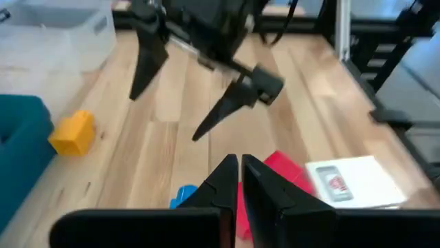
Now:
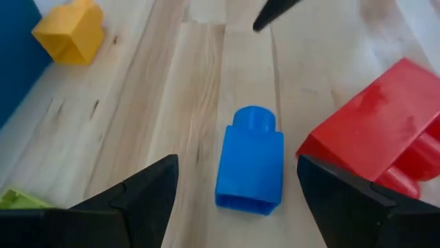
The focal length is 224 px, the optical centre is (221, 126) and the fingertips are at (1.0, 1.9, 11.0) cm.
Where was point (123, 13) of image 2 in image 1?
[108, 114]
